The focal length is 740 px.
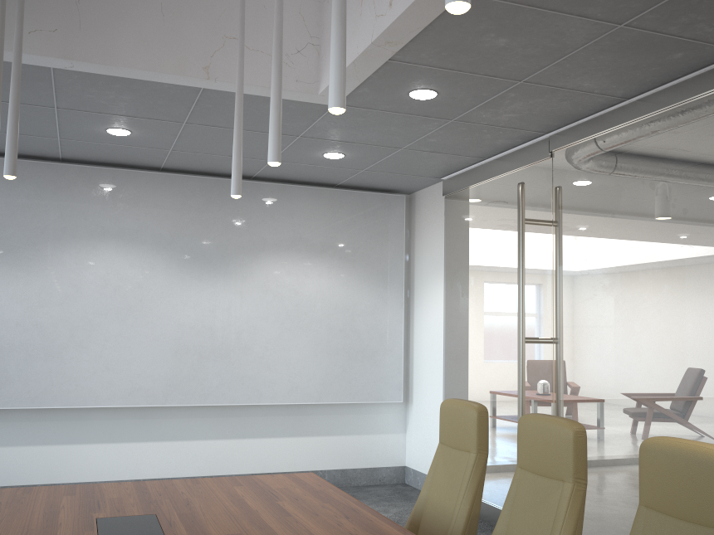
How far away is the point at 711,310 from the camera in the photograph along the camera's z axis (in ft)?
15.2

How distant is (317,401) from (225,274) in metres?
1.76

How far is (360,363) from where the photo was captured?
335 inches

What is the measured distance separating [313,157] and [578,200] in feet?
8.74

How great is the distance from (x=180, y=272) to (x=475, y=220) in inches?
124

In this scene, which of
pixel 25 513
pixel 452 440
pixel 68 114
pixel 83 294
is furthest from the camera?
pixel 83 294

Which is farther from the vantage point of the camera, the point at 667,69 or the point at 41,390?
the point at 41,390

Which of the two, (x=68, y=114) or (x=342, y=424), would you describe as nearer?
(x=68, y=114)

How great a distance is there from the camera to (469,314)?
7.50 m

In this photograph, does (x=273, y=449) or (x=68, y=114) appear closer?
(x=68, y=114)

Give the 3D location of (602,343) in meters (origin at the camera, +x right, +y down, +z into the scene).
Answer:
(1.86, 0.58, 5.57)

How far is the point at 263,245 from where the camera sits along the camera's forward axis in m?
8.20

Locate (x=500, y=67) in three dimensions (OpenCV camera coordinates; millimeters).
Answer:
(932, -1302, 4790)

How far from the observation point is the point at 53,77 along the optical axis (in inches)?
203

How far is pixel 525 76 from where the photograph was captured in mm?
4949

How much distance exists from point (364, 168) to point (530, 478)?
4.94m

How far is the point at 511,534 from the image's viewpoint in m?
3.29

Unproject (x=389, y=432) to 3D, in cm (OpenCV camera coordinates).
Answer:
(39, 197, 878)

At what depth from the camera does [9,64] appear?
4.92 meters

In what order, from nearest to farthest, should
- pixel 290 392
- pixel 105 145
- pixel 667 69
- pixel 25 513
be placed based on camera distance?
pixel 25 513, pixel 667 69, pixel 105 145, pixel 290 392

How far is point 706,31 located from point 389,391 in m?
5.47

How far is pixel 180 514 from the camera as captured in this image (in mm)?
3447

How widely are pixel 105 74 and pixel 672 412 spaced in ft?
14.6
